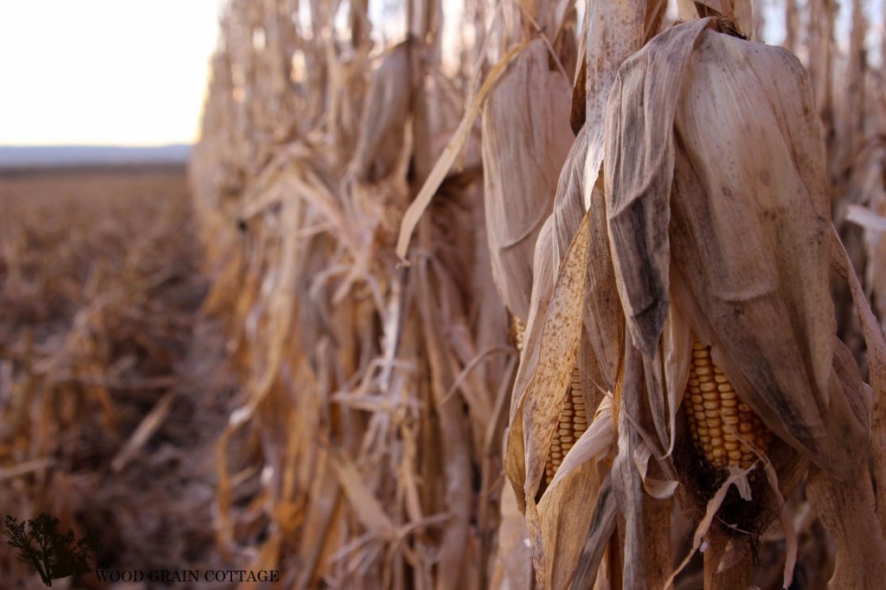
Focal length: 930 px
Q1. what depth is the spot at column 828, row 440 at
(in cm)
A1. approximately 37.4 cm

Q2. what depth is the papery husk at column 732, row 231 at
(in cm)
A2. approximately 36.0 cm

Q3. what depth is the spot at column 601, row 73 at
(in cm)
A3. approximately 40.0 cm

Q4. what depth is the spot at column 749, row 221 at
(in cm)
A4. approximately 36.0 cm

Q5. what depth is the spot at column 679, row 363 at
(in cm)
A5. approximately 37.7 cm

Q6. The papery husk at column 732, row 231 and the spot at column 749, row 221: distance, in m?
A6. approximately 0.008 m

